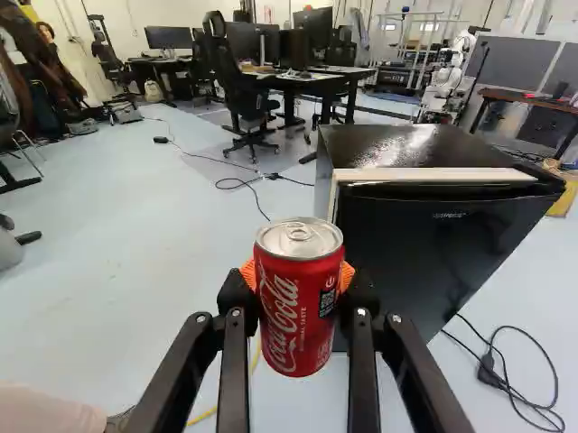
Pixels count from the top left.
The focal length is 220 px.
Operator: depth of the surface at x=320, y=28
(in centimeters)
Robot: Around 220.1 centimeters.
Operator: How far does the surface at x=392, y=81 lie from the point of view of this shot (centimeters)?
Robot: Close to 524.3 centimeters.
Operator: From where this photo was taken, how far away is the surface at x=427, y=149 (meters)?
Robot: About 0.572 meters from the camera.
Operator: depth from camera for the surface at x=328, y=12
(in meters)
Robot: Somewhere near 2.131 meters.
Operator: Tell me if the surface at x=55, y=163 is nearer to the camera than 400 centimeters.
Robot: Yes.
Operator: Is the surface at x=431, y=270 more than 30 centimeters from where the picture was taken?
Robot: Yes.
